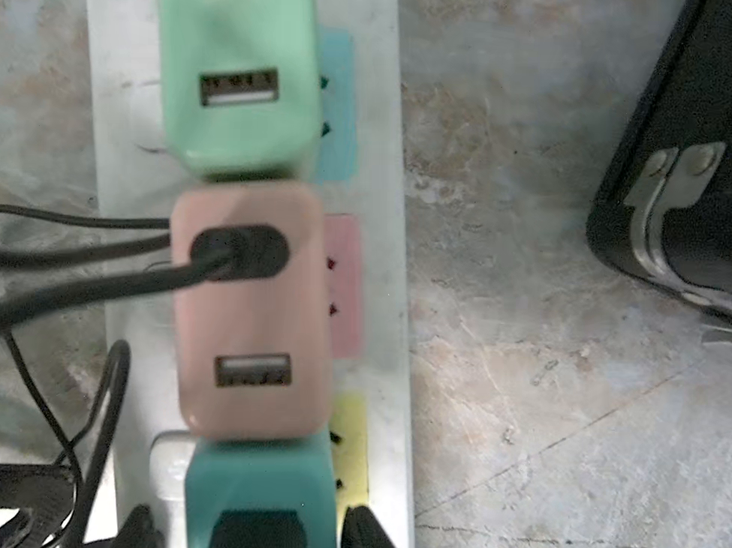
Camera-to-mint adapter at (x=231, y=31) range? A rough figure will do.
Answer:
I'd estimate 7 centimeters.
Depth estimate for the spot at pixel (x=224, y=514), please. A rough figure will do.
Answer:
Approximately 8 centimeters.
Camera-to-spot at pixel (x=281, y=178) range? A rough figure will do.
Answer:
8 centimeters from the camera.
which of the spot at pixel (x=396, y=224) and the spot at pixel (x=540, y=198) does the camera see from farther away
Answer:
I'd go with the spot at pixel (x=540, y=198).
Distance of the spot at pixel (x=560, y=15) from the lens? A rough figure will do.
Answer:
Depth: 16 centimeters.
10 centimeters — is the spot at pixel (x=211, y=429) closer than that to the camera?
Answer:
Yes
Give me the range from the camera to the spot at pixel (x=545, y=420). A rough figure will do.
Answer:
Its depth is about 17 centimeters.
